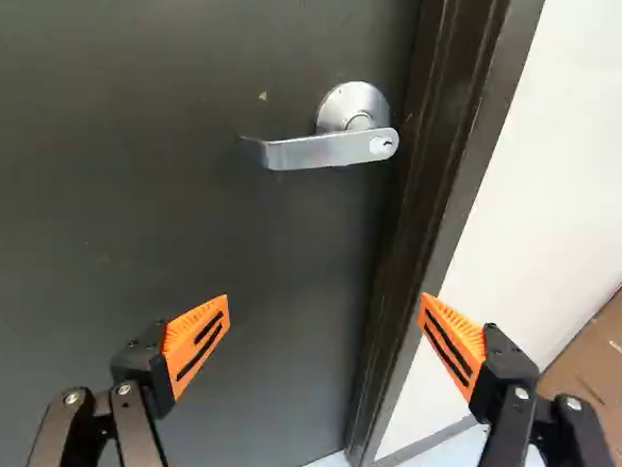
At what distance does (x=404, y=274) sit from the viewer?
0.333 m

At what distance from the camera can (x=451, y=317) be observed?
0.473 feet

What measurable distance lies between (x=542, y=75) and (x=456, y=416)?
34.50 inches

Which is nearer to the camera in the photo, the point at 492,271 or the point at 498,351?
the point at 498,351

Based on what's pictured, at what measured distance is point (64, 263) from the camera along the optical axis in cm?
25.1

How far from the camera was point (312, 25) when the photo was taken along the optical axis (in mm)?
222

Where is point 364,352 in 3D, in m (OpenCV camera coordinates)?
(0.104, 0.232, 0.486)

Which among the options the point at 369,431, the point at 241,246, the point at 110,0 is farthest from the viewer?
the point at 369,431

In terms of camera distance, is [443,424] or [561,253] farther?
[443,424]

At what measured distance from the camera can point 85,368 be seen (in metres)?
0.317

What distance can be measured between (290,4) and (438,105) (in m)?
0.153

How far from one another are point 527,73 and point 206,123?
28.7 centimetres

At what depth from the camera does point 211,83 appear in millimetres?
221

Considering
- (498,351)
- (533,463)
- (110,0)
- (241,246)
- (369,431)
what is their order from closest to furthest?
(498,351)
(110,0)
(241,246)
(369,431)
(533,463)

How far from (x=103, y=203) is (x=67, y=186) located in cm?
2.8

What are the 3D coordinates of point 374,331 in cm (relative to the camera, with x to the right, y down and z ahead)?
(10.8, 16.8, 42.8)

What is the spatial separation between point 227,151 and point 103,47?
0.110 meters

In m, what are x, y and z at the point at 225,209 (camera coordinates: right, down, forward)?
(-0.092, -0.025, 0.275)

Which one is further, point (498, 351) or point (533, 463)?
point (533, 463)

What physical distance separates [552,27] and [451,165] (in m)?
0.132

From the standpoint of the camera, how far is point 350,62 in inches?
9.61

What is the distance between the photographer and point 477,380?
0.367 feet

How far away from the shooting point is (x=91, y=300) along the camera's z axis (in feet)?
0.909
